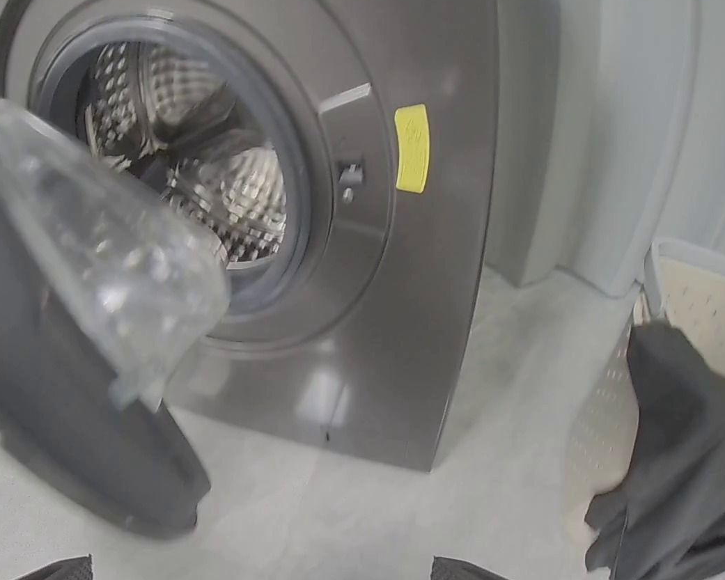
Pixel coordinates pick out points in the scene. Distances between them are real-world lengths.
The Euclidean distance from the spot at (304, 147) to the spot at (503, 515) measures 54.9 cm.
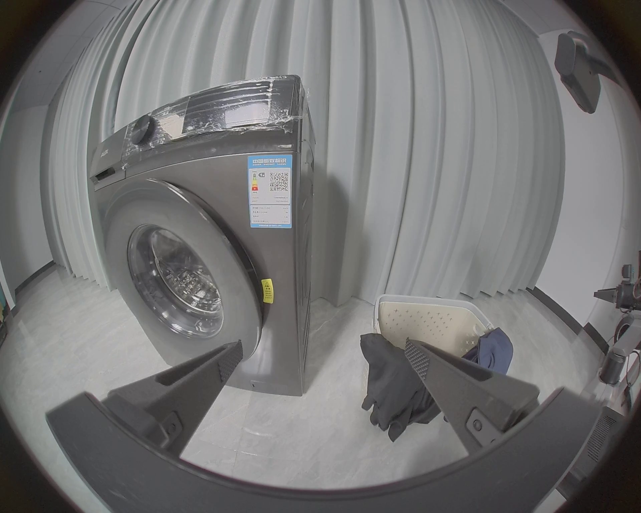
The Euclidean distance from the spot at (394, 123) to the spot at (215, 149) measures 77.5 cm.
